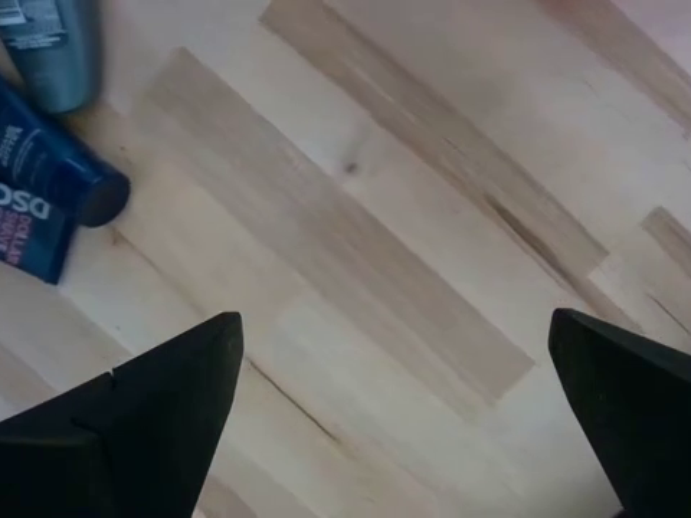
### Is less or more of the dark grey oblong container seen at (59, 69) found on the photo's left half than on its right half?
more

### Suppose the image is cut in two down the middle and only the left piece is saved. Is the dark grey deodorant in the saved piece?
yes

